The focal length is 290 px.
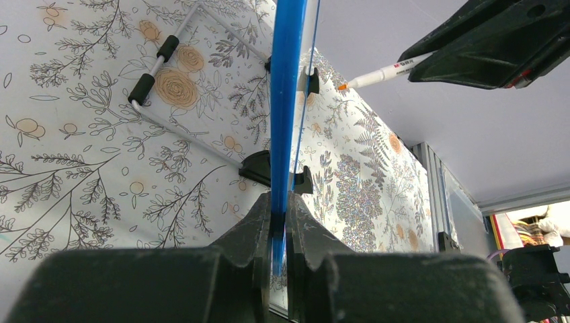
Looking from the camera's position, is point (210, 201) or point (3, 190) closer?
point (3, 190)

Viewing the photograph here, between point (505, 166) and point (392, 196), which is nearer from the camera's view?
point (392, 196)

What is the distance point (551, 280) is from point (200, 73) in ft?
1.608

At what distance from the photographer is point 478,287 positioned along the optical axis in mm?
32

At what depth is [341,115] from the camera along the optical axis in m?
0.430

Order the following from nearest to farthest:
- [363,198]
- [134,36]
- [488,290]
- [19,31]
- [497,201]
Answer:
1. [488,290]
2. [19,31]
3. [134,36]
4. [363,198]
5. [497,201]

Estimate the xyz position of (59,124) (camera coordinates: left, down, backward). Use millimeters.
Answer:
(142, -25, -178)

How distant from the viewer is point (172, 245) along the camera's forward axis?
7.88 inches

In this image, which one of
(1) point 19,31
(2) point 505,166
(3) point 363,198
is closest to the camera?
(1) point 19,31

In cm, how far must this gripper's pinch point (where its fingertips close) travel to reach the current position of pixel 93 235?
11.8

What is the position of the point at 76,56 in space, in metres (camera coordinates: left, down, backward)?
(0.146, -0.075, -0.199)

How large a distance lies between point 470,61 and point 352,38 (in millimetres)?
310

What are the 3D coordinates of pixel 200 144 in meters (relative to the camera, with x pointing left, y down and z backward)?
(0.072, -0.017, -0.243)

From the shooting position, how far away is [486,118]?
58.0 cm

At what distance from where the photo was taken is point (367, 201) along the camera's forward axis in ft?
1.309

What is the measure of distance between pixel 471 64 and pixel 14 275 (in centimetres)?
30.8

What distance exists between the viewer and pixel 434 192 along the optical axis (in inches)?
22.93

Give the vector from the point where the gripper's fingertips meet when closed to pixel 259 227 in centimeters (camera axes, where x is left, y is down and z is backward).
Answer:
(0.7, 0.2, 5.3)

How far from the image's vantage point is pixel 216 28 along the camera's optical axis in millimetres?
303

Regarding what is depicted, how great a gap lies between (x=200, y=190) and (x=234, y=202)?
32 mm

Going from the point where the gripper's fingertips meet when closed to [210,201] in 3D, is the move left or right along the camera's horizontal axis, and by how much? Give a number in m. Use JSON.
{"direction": "left", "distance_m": 0.059}

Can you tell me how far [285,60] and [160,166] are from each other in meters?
0.179

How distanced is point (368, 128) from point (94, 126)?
1.281ft

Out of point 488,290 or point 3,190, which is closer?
point 488,290

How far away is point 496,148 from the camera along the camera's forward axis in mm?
633

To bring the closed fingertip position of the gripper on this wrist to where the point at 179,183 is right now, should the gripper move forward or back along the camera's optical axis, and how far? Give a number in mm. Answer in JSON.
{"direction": "forward", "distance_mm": 70}

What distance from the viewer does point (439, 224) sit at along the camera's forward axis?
1.785 ft
